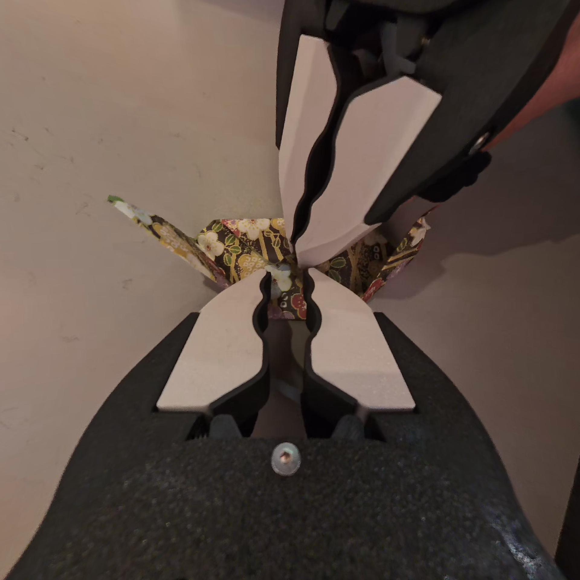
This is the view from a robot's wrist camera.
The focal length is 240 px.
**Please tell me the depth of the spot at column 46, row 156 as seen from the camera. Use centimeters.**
15.9 cm, roughly.

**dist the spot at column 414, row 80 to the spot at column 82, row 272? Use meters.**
Best guess: 0.188 m.

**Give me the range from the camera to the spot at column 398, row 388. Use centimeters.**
It's about 6.7 cm away.

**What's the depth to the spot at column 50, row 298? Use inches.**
5.9 in from the camera.

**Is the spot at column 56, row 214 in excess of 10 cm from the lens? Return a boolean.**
True

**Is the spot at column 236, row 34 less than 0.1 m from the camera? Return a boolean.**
False

